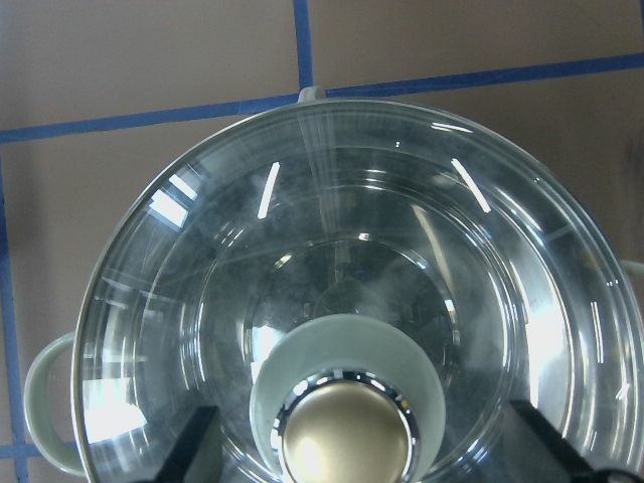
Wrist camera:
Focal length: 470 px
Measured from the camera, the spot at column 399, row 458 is 0.134m away.
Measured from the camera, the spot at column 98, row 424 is 0.204m away.
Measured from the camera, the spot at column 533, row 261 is 0.210m away.
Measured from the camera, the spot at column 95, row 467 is 0.199m away.
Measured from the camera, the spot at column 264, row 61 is 0.337m away.
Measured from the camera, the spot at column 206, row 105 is 0.340m away.
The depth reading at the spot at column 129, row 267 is 0.208m.
